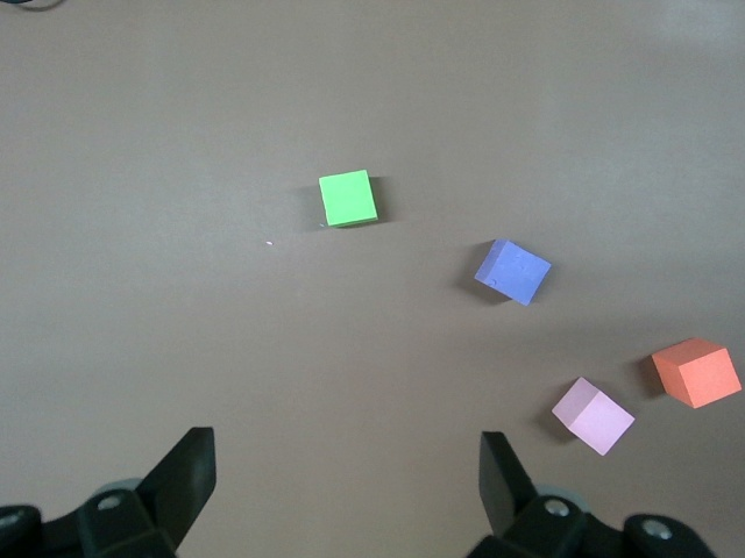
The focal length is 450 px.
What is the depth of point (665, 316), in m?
0.609
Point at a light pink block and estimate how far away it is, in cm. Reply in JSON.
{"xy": [594, 417], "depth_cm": 56.6}
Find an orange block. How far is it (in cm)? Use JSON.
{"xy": [696, 371], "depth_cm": 55.7}
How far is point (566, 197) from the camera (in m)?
0.596
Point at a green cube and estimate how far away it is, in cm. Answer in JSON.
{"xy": [345, 192], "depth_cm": 54.6}
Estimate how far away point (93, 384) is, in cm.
64.0
